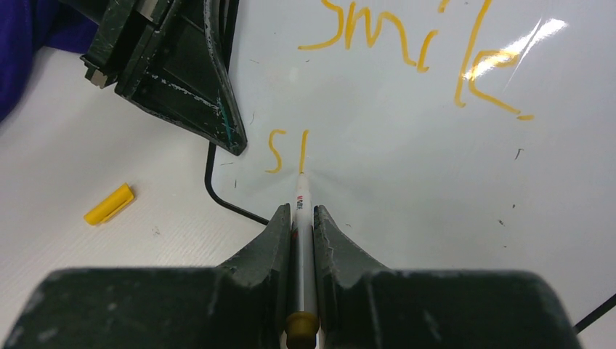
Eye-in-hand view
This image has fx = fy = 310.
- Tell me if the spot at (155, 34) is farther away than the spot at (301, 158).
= No.
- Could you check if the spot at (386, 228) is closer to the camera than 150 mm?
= No.
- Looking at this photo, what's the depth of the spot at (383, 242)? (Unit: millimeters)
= 262
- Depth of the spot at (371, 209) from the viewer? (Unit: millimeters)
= 252
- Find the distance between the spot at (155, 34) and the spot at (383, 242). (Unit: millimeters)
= 225
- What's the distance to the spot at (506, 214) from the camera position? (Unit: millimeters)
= 223
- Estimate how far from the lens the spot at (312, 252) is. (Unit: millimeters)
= 111
